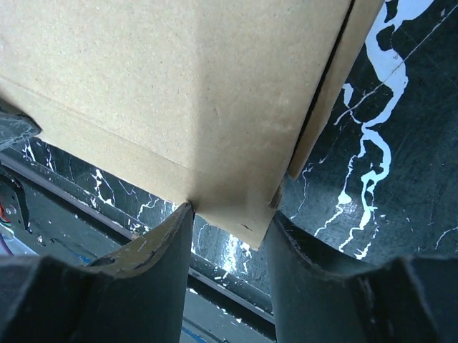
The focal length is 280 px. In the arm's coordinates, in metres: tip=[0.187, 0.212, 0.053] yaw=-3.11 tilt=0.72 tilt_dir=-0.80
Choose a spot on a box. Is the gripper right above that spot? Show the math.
Box: pixel (188, 98)
Where the gripper would land: (228, 211)
Gap right in the picture ~ -0.009 m
Gap up in the picture ~ 0.059 m
Picture right, in the arm's axes = (cos(yaw), sin(yaw)) = (cos(-3.11), sin(-3.11)) = (-1.000, -0.032)
Picture up, in the arm's axes = (-sin(yaw), cos(yaw)) = (0.032, -1.000)
Move = gap right * picture right + gap up * picture up = -0.009 * (-1.000, -0.032) + 0.059 * (0.032, -1.000) = (0.011, -0.059) m
Target = tip + move = (0.187, 0.212) + (0.011, -0.059) = (0.198, 0.153) m
Distance to move = sqrt(0.011**2 + (-0.059)**2) = 0.060 m
Lined up (within 0.02 m)? 0.060 >= 0.02, so no
